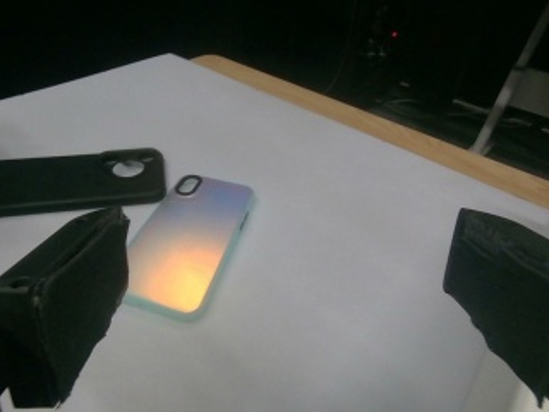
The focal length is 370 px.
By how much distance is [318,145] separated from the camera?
434 millimetres

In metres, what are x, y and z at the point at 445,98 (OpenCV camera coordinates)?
(0.742, -0.469, 1.679)

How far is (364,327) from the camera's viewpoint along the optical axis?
0.840 feet

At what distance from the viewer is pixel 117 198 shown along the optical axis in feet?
1.042

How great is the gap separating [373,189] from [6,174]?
1.144ft

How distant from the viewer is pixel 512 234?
3.05 inches

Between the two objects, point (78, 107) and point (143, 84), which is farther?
point (143, 84)

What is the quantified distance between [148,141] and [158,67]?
0.221 m

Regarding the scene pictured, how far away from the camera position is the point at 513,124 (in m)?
1.960

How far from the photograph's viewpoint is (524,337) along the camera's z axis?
70 millimetres

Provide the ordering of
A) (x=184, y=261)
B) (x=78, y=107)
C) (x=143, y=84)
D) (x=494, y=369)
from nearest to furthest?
(x=494, y=369), (x=184, y=261), (x=78, y=107), (x=143, y=84)

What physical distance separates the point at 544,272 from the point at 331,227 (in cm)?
26.2

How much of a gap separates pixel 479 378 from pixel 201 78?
49.7 centimetres

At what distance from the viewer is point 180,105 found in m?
0.481

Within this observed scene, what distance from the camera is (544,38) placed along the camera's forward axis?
54.88 inches

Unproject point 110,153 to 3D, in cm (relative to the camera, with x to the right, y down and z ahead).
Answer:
(-16.5, -5.3, 36.3)

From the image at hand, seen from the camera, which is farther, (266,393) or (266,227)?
(266,227)

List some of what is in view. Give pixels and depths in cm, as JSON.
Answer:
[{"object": "black case", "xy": [66, 182], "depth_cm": 32.5}, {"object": "iridescent case", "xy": [194, 246], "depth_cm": 28.5}]
